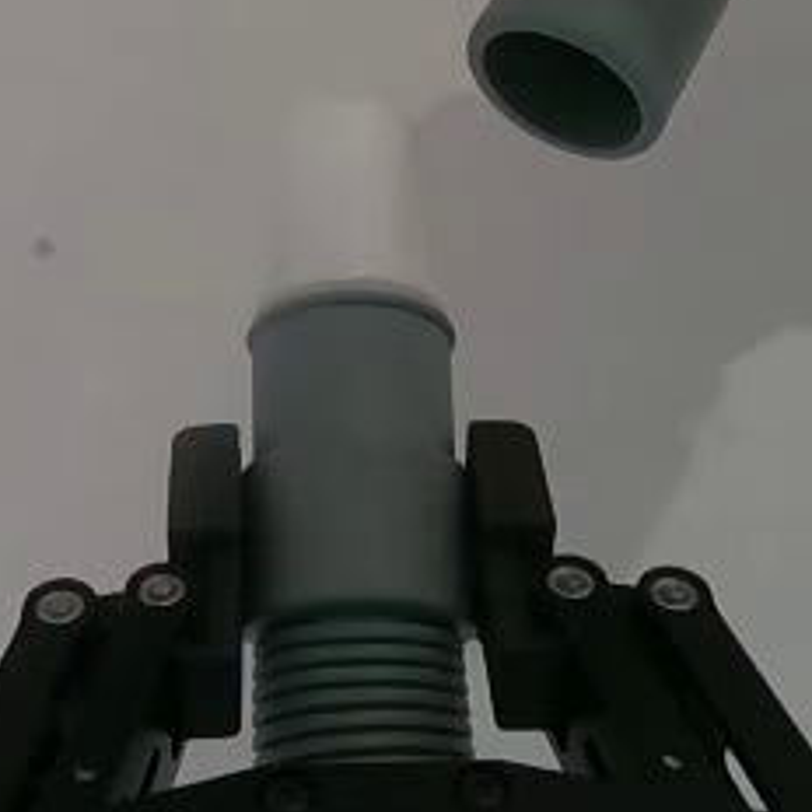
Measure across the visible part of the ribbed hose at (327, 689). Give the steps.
Actual size ~ 2.3 cm
Edge pixels: (253, 692), (463, 686)
Apparent size = sqrt((463 - 253)**2 + (692 - 686)**2) = 210 px
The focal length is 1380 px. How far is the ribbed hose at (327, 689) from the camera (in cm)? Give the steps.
Distance = focal length * actual size / apparent size = 1380 * 2.3 / 210 = 15.1 cm
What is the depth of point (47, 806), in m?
0.121
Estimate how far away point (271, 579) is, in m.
0.152
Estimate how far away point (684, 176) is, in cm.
29.2
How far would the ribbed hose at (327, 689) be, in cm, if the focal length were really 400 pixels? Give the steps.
Distance = focal length * actual size / apparent size = 400 * 2.3 / 210 = 4.4 cm
